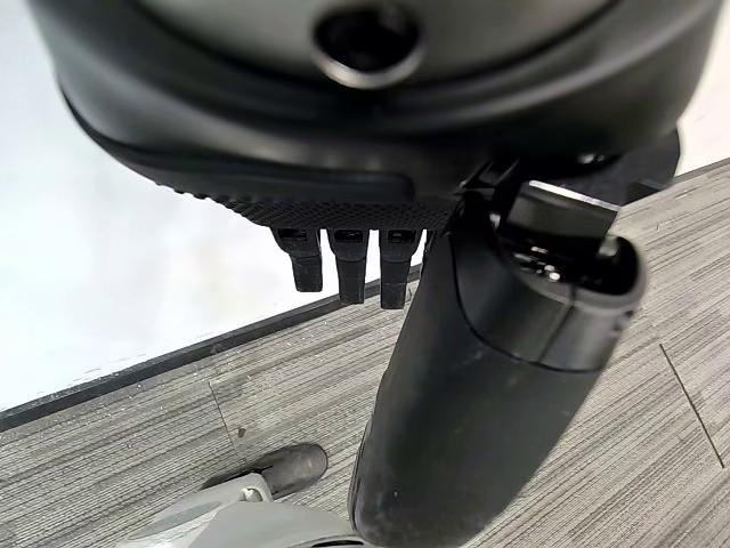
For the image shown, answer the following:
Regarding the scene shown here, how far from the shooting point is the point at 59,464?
487mm

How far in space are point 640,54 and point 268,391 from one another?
0.605 m

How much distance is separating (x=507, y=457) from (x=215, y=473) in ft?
1.896

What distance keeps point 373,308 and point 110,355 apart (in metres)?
0.419

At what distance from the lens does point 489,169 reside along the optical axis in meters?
0.059

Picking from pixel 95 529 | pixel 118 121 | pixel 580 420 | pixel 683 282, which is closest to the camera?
pixel 118 121

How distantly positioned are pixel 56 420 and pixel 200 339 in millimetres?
216

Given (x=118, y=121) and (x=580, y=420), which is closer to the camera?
(x=118, y=121)

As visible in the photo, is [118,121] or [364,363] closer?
[118,121]

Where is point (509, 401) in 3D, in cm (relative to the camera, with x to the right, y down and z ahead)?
(2.5, 2.3, 6.9)

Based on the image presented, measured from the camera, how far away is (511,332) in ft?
0.205

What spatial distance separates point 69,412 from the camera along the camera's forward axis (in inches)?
19.81

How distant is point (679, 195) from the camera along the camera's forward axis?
1.059 m

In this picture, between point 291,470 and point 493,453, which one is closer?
point 493,453

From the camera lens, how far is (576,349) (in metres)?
0.062

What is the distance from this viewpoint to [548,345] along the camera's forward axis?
62 millimetres

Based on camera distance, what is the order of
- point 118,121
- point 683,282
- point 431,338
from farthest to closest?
point 683,282
point 431,338
point 118,121

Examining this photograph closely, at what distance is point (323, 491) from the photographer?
0.554 meters

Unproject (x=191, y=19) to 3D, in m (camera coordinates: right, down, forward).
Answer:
(-0.022, -0.031, 0.040)

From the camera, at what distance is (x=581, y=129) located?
5.1 cm

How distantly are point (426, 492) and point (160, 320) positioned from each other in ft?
1.752

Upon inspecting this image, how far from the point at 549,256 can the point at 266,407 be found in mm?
577

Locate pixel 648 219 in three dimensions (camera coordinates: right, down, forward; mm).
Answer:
(755, -193, 981)
